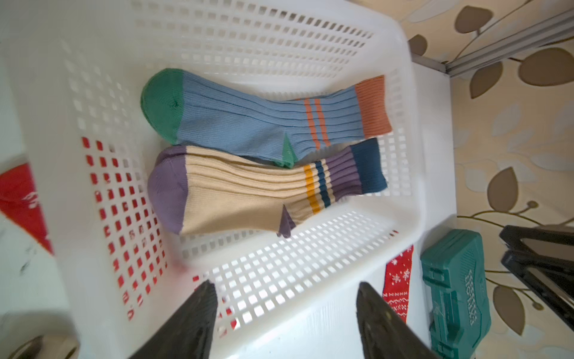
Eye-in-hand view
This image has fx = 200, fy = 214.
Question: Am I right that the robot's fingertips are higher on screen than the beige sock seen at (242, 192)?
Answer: No.

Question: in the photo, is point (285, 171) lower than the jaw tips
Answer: No.

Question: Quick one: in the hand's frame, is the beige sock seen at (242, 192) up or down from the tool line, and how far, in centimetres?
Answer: 3.1 centimeters down.

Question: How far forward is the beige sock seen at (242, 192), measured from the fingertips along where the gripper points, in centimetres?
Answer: 13.8 centimeters.

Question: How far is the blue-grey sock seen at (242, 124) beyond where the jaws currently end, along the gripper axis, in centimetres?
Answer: 16.9 centimeters.

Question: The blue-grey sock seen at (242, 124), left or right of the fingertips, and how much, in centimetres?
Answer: 4.9 centimeters left.

